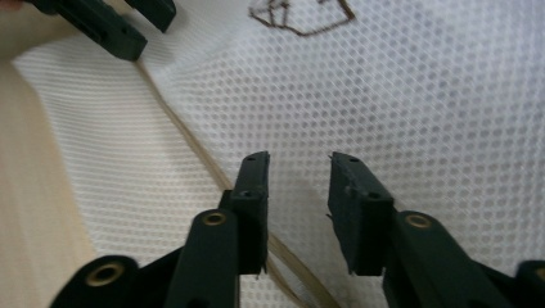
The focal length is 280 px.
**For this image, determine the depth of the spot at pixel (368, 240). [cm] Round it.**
7 centimeters

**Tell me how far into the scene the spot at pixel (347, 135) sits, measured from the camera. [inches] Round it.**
5 inches

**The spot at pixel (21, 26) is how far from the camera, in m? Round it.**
0.25 meters

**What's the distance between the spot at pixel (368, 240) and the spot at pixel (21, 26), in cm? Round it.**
34 centimeters

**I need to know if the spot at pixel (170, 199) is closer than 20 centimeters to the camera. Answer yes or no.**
yes

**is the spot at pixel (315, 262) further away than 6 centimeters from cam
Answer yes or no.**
yes

